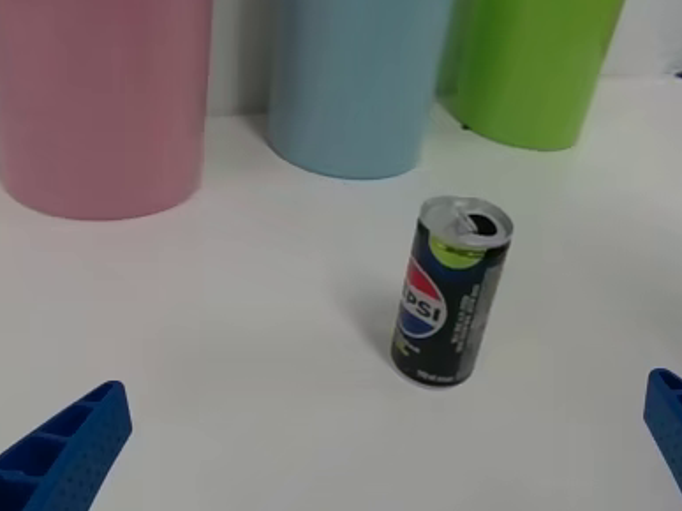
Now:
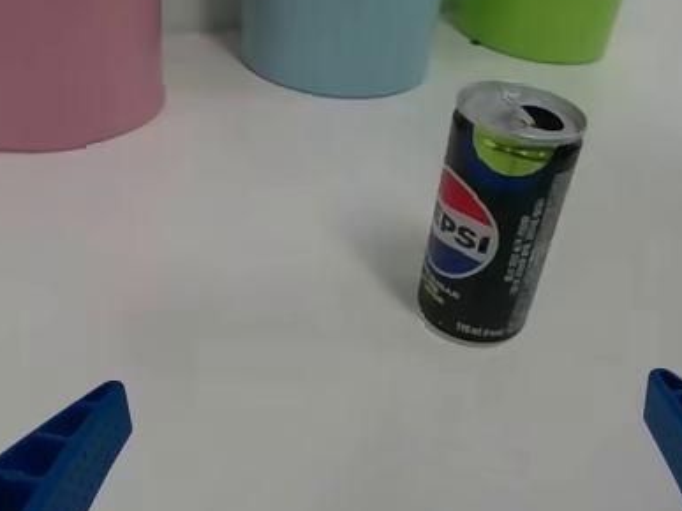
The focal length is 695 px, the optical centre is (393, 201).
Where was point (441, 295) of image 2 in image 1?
[406, 349]
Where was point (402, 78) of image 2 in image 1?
[398, 163]
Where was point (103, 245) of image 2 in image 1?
[157, 299]
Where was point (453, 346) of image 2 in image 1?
[414, 387]
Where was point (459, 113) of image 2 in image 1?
[420, 221]
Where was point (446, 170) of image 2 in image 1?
[411, 259]
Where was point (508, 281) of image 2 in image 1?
[454, 342]
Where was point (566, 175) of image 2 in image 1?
[496, 268]
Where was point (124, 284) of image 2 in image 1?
[173, 330]
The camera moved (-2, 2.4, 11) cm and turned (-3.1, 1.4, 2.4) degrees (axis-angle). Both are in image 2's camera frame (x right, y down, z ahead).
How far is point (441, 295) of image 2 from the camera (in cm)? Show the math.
Same point in image 1: (406, 349)
Lens distortion: small
With the camera's turn undone = (406, 349) rotated by (3.1, -1.4, -2.4) degrees = (394, 310)
Parallax in x = 394 − 441 = -47 px
Pixels from centre = 394 − 393 = 1 px
Depth = (focal length × move right − pixels from centre × move ahead) ÷ parallax = (695 × (-2) − 1 × 11) ÷ (-47) = (-1390 − 11) ÷ (-47) = -1401 ÷ (-47) = 29.8 cm
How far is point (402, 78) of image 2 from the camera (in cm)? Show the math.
Same point in image 1: (398, 163)
Lens distortion: small
With the camera's turn undone = (398, 163) rotated by (3.1, -1.4, -2.4) degrees = (379, 125)
Parallax in y = 125 − 78 = 47 px
Pixels from centre = 125 − 201 = -76 px
Depth = (focal length × move down − pixels from centre × move ahead) ÷ parallax = (695 × 2.4 − (-76) × 11) ÷ 47 = (1668 − (-836)) ÷ 47 = 2504 ÷ 47 = 53.3 cm
